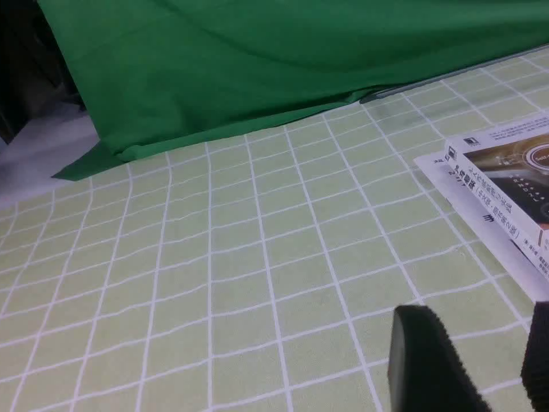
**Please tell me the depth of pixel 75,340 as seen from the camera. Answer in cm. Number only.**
40.6

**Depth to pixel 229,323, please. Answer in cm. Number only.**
37.6

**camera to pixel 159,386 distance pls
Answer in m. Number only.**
0.342

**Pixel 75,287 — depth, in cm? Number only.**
47.0

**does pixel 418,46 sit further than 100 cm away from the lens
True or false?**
False

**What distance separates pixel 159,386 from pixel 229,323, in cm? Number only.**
6.4

